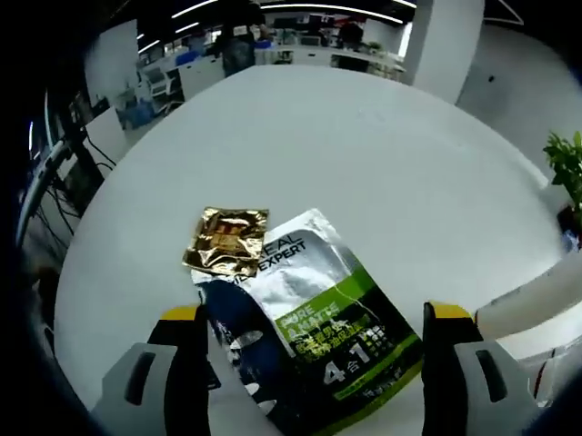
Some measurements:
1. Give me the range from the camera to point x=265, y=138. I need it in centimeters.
23.4 centimeters.
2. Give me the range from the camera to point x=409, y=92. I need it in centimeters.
53.0 centimeters.
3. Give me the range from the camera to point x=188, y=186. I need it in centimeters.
17.9 centimeters.
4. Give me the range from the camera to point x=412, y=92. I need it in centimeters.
53.9 centimeters.
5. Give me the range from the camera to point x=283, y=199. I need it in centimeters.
17.5 centimeters.
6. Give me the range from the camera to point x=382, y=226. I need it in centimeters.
16.4 centimeters.
